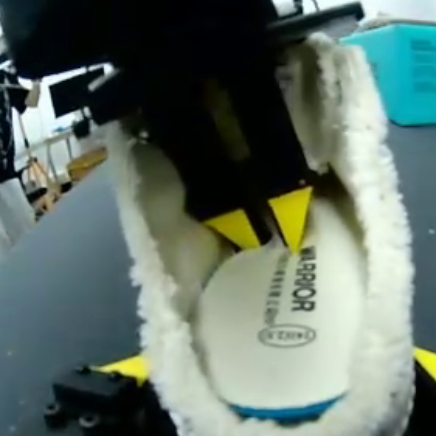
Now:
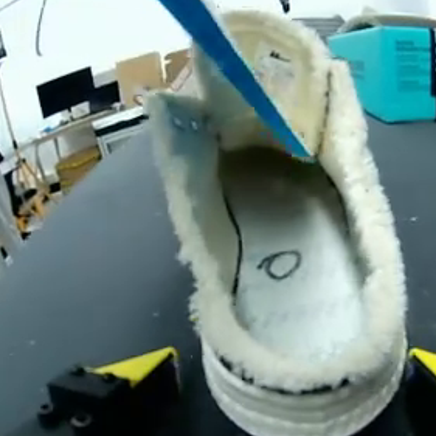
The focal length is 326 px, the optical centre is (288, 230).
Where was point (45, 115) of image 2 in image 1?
[58, 115]
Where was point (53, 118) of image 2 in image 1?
[65, 118]
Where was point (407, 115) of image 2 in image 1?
[422, 118]
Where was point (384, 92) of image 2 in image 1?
[398, 93]
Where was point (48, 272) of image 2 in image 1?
[37, 277]
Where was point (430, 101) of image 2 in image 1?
out of view
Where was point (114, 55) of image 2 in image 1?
hidden
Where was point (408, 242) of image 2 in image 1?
[425, 258]
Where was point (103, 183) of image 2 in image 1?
[103, 185]
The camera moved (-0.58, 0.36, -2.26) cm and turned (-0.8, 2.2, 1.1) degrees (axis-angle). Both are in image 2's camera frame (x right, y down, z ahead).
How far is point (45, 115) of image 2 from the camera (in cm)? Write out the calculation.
Match in image 1: (58, 115)
Lens distortion: too large to triangulate
Depth by eye ≈ 224.5 cm
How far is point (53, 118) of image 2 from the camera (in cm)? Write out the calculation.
Match in image 1: (65, 118)
Lens distortion: too large to triangulate
Depth by eye ≈ 238.3 cm
